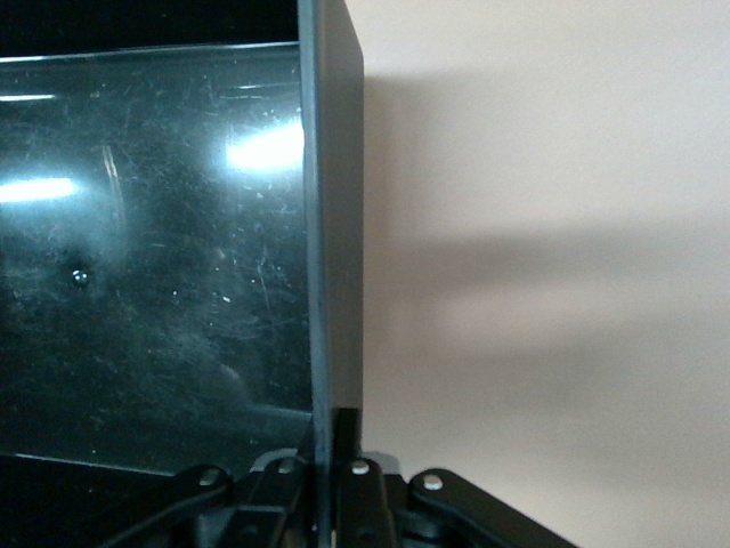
(1) Please compare point 193,38 and the box wall located at 332,228 and say which is nearer to the camera. Answer in a sentence.
Solution: Of point 193,38 and the box wall located at 332,228, the lower depth value goes to the box wall located at 332,228.
(2) Can you tell how far point 645,191 is from the camera in centimeters? Answer in a sentence.
Solution: The z-distance from the camera to point 645,191 is 23.6 cm.
(3) distance from camera to point 11,208 in centimeters? Answer in a sentence.
Solution: The depth at point 11,208 is 23.3 cm.
(4) In this picture, how far from the camera is point 621,352 in centimeters? Answer in a sentence.
Solution: The estimated depth of point 621,352 from the camera is 25.3 cm.
(5) What's the range from the camera to point 480,475 in centimeters? Answer in a sentence.
Solution: The z-distance from the camera to point 480,475 is 27.7 cm.
